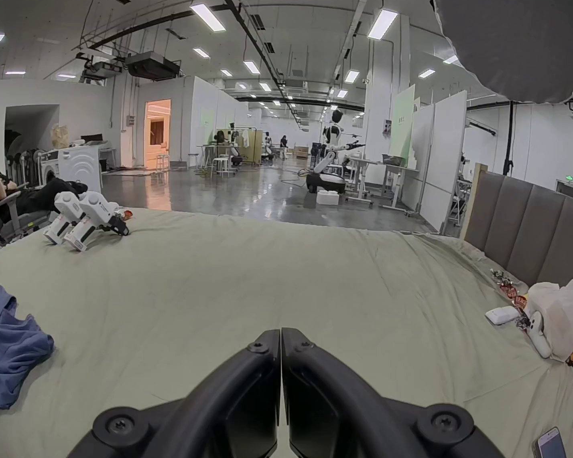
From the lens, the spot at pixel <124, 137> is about 223.8 inches away.
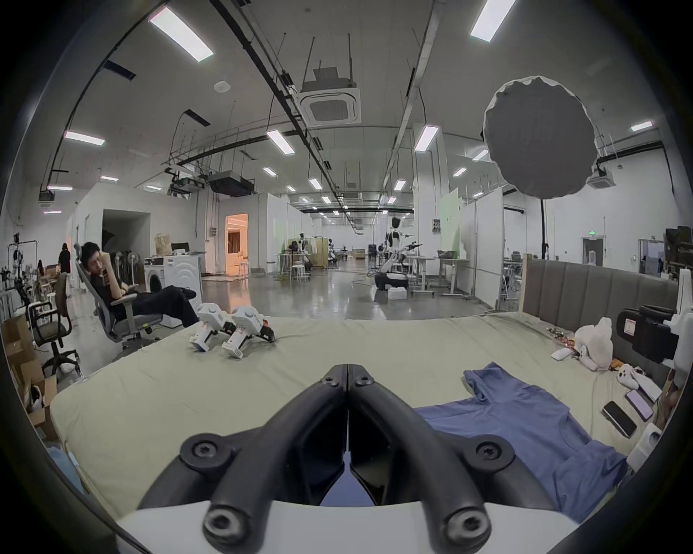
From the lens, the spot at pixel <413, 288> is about 164.9 inches away.
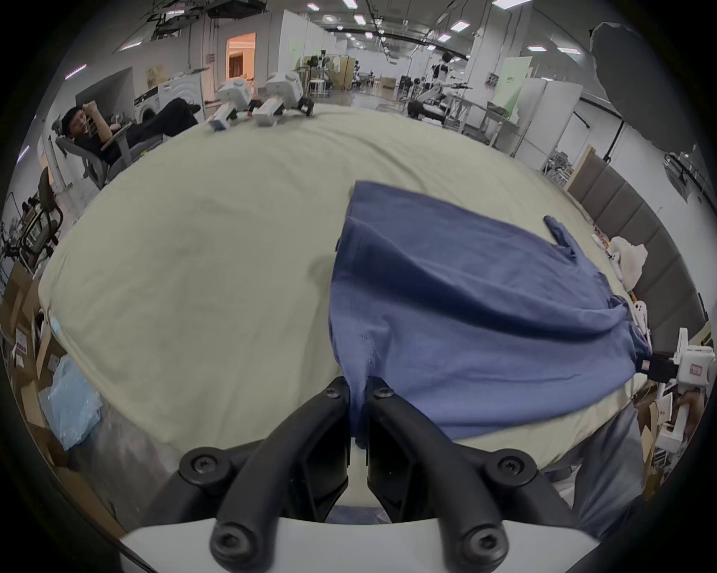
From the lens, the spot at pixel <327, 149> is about 14.0 inches away.
